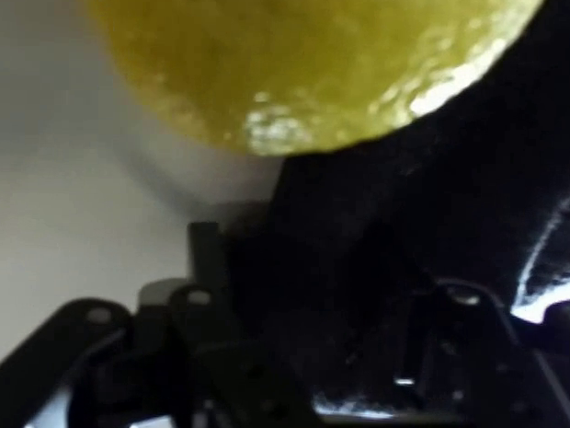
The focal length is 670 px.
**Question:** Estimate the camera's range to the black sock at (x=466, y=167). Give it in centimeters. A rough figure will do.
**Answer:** 16

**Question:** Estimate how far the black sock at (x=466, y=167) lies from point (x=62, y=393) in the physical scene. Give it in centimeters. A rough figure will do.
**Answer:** 11

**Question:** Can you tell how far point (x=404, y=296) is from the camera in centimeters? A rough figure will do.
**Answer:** 15

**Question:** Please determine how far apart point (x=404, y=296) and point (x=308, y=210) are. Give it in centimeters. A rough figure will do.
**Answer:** 3

